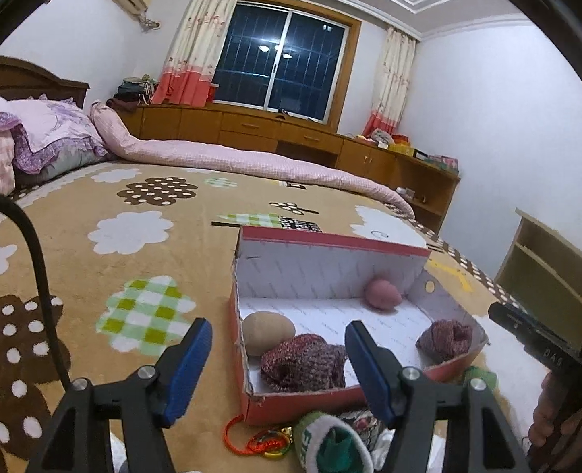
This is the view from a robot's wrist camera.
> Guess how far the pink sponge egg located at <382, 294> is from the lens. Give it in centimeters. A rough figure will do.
30
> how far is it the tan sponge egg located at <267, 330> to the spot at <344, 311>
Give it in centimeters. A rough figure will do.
14
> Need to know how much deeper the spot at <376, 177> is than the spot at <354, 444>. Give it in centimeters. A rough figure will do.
210
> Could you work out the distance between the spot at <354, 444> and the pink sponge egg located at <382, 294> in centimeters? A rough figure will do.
22
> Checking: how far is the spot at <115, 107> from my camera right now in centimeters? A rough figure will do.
163
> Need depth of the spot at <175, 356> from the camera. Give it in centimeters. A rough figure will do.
7
